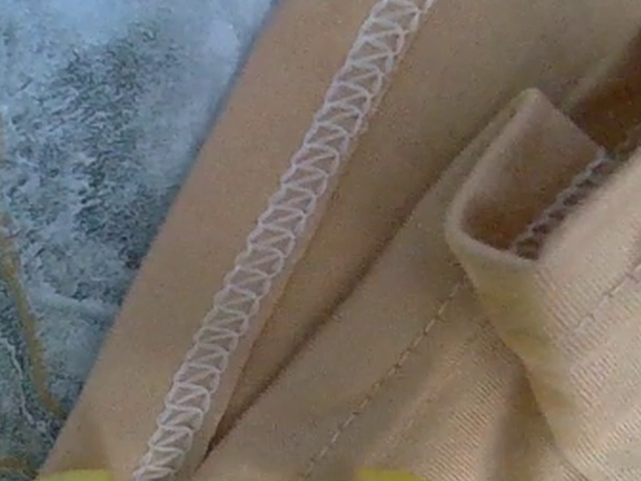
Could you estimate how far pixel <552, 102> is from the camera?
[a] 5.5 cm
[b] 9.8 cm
b
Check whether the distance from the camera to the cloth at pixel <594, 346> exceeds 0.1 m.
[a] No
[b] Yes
a
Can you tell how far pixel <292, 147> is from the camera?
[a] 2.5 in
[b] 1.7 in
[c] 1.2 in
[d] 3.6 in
d
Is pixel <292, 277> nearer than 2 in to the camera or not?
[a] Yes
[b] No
b
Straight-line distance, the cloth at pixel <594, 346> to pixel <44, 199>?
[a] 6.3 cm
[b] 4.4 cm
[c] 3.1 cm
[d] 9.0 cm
a
